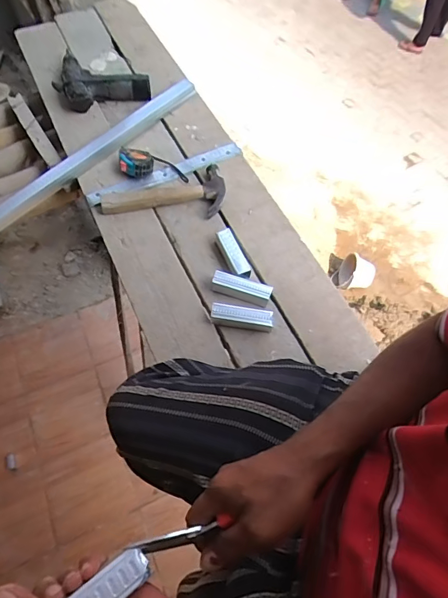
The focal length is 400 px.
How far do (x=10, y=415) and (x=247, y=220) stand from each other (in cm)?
190.5

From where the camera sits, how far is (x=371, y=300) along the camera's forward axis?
103.28 inches

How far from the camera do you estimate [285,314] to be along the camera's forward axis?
71.3 cm

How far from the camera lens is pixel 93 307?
242.2cm

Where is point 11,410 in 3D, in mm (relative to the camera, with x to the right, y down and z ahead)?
(-1116, 584, 2113)

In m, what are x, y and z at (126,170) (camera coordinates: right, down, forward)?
(-0.202, -0.266, 0.830)

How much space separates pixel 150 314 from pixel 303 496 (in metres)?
0.43

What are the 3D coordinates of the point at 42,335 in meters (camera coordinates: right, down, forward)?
(-1.045, 0.209, 2.314)

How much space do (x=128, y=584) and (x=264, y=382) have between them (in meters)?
0.27

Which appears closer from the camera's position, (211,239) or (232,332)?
(232,332)

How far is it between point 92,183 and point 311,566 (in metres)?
0.76

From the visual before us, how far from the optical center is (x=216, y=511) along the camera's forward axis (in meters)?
0.36

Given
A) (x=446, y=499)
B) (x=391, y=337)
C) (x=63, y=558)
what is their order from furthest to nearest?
(x=391, y=337), (x=63, y=558), (x=446, y=499)

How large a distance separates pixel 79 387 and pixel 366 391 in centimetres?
205.8

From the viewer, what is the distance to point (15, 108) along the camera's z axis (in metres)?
1.01

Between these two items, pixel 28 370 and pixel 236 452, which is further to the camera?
pixel 28 370

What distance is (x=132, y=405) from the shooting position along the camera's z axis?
1.849ft

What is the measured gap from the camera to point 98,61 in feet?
3.44

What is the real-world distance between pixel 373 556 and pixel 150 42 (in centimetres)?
120.2

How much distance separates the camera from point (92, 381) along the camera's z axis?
2.19 metres

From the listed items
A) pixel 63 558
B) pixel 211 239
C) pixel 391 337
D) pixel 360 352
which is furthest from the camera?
pixel 391 337

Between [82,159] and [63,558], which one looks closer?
[82,159]

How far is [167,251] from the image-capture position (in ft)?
2.56
